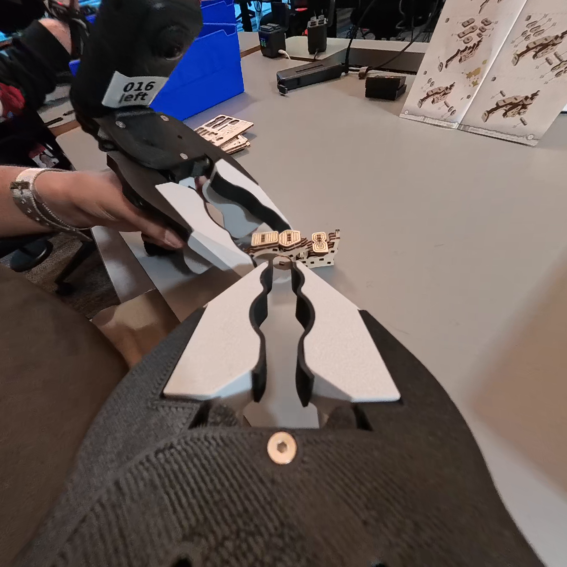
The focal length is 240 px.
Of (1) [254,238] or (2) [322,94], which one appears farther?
(2) [322,94]

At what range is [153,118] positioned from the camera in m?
0.186

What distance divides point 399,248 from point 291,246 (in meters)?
0.107

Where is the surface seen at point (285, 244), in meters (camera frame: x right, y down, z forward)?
(0.001, -0.032, 0.195)

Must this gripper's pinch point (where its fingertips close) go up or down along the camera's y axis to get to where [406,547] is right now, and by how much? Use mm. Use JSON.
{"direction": "down", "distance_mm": 57}

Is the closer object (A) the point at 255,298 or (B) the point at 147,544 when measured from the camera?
(B) the point at 147,544

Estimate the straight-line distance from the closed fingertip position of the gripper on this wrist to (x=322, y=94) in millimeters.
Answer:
473

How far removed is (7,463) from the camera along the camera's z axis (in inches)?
5.64

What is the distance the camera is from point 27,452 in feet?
0.499

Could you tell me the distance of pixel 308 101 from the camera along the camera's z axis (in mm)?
451

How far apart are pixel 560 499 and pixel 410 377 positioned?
0.461 feet

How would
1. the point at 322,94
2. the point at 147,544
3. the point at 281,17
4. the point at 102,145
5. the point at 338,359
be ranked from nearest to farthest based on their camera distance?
the point at 147,544 → the point at 338,359 → the point at 102,145 → the point at 322,94 → the point at 281,17

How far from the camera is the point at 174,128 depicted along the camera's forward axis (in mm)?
194

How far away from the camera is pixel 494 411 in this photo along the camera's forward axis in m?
0.144

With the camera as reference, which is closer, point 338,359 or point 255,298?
point 338,359

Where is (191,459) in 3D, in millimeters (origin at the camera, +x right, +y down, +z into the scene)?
(-19, 35, 48)

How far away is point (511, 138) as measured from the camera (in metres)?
0.288

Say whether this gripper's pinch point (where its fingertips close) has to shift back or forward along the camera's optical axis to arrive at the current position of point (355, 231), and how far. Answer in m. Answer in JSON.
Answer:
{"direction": "forward", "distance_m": 0.092}

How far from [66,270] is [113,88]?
1466mm

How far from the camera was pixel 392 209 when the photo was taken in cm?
25.5

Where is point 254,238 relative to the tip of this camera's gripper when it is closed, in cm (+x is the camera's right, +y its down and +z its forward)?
(-2.5, -2.4, 5.0)

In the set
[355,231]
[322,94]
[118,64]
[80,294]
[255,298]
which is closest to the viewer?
[255,298]

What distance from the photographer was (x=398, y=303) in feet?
0.634

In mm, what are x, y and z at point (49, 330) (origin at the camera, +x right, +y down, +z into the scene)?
(-207, 42, 211)

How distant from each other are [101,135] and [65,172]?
0.080 meters

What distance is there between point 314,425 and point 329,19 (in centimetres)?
83.5

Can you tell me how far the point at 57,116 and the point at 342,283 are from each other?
33.68 inches
